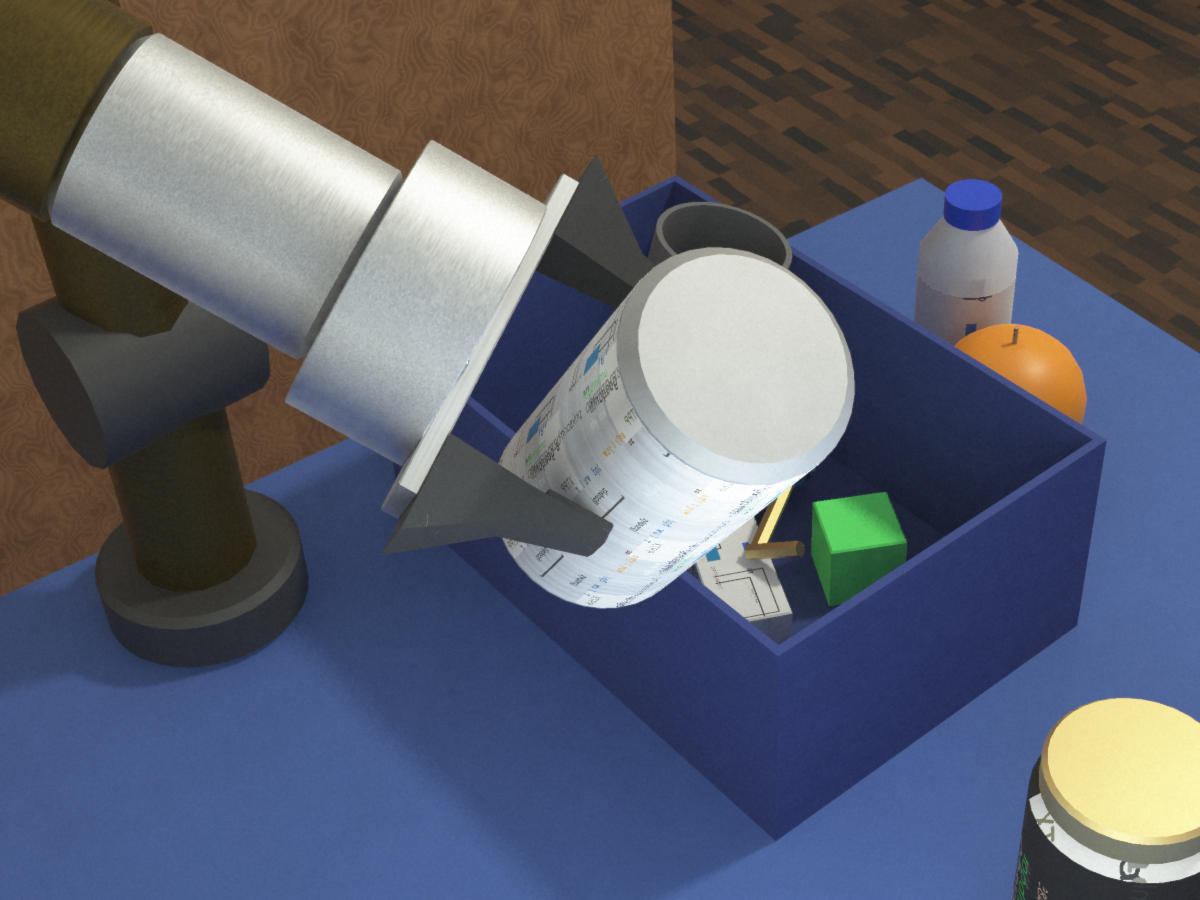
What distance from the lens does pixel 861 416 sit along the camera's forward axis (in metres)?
0.996

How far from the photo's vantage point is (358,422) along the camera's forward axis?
0.510 metres

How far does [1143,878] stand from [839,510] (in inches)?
11.92

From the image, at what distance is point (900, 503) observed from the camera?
1.003m

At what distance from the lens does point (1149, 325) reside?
111.4cm

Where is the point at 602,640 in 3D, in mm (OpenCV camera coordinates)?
(1, 90, 900)

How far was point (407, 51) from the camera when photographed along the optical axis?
1.321 m

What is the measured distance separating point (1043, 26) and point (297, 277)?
8.401 feet

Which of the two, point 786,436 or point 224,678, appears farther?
point 224,678

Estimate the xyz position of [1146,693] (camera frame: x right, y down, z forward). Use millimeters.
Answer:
(258, 115, 901)

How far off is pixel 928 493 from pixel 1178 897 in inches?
12.75

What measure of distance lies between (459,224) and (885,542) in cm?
47.9

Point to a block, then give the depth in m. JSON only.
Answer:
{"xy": [855, 543], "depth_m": 0.930}

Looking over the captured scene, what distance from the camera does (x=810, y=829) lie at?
2.793 ft

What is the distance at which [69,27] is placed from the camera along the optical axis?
49.1cm

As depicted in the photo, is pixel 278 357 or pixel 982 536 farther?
pixel 278 357

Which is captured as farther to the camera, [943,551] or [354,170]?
[943,551]

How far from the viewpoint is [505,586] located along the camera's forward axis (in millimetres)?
965
